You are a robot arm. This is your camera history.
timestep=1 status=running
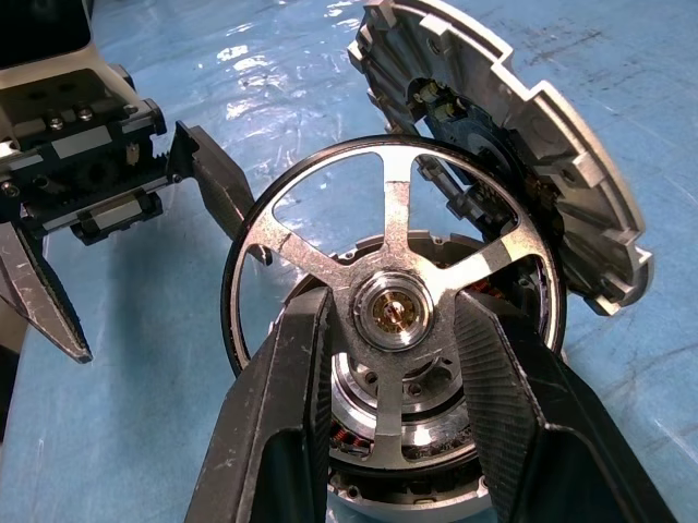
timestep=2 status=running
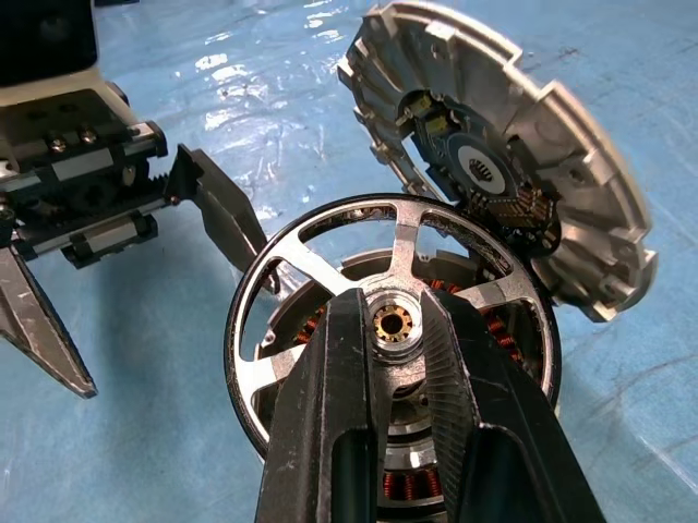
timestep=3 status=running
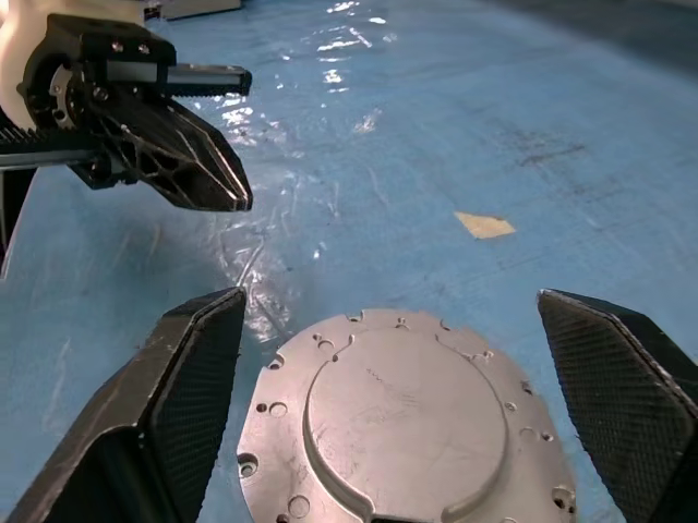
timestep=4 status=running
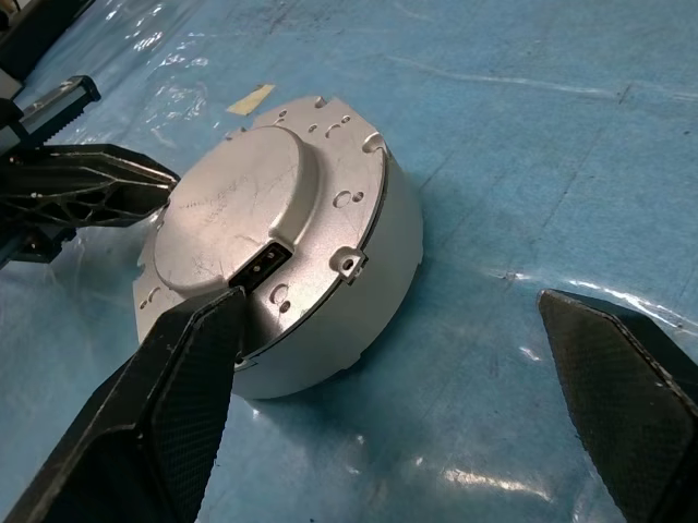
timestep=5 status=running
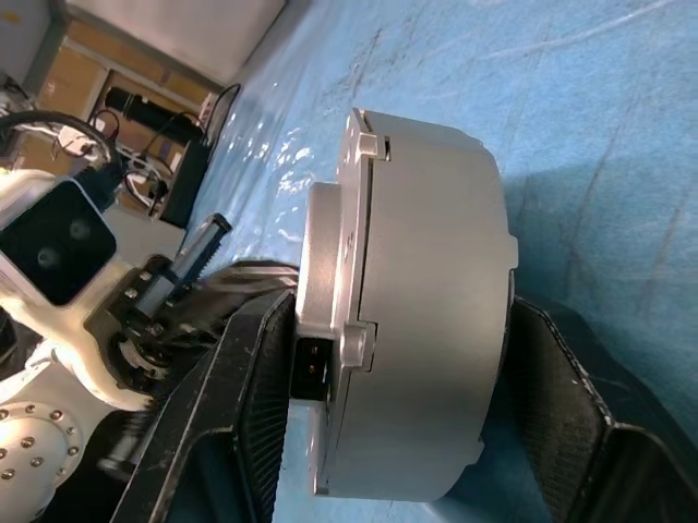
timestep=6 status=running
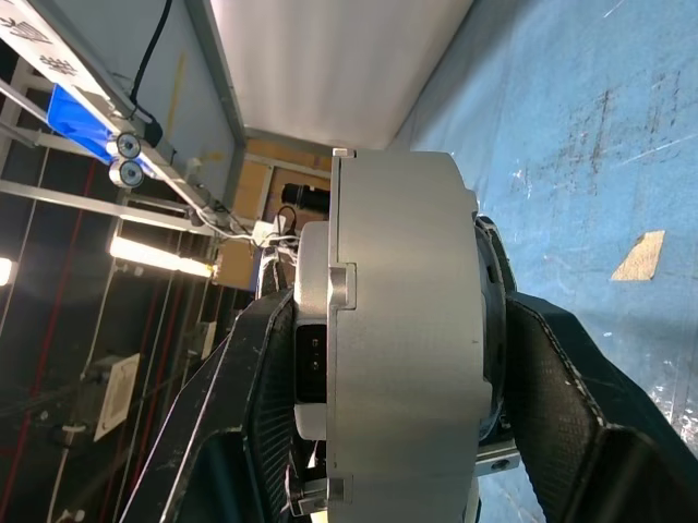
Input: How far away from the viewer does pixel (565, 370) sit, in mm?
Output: 67 mm
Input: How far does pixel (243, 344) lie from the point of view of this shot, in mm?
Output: 73 mm
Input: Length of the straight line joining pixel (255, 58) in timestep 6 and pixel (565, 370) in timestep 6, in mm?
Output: 922 mm
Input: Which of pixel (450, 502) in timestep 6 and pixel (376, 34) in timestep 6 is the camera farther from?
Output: Pixel (376, 34) in timestep 6
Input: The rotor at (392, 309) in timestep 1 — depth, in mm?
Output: 97 mm
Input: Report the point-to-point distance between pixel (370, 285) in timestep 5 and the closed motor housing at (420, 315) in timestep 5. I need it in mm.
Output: 10 mm
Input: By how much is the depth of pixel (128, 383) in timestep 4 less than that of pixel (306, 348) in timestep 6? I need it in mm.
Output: 23 mm
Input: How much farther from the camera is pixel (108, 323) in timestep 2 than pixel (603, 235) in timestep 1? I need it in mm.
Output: 122 mm
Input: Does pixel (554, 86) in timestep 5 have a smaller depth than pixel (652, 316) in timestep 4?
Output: No
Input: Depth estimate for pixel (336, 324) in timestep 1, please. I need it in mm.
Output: 97 mm
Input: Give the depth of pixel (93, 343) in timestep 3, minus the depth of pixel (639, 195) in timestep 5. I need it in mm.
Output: 112 mm
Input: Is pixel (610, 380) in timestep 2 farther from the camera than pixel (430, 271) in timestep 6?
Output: Yes
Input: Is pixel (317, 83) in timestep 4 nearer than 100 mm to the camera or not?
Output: No
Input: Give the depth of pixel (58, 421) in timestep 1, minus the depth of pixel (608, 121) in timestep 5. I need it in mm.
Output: 66 mm
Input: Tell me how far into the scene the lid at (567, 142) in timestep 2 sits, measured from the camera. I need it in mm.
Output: 85 mm
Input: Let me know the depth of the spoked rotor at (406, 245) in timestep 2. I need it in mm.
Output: 111 mm
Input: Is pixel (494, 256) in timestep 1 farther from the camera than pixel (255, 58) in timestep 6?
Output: No
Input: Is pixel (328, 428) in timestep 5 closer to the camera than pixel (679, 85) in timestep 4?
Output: Yes
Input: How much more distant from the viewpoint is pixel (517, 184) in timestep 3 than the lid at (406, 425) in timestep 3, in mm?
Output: 196 mm
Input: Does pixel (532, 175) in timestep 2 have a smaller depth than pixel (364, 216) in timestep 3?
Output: Yes
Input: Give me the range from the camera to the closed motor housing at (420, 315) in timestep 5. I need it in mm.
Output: 75 mm
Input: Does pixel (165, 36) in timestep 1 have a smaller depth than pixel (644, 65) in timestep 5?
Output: No
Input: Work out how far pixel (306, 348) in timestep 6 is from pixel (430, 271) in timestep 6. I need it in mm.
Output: 29 mm
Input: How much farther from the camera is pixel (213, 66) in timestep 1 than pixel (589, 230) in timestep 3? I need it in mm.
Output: 159 mm
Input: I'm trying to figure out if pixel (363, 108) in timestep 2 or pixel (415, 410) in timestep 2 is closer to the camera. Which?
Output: Pixel (415, 410) in timestep 2
